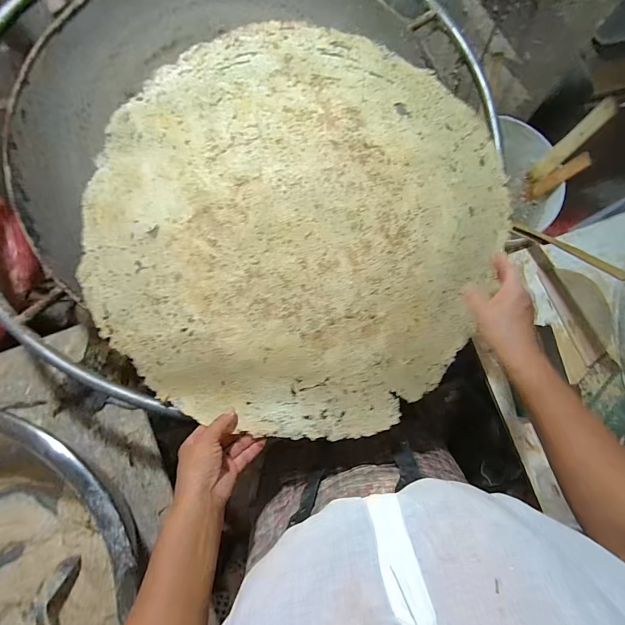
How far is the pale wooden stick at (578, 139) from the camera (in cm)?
73.5
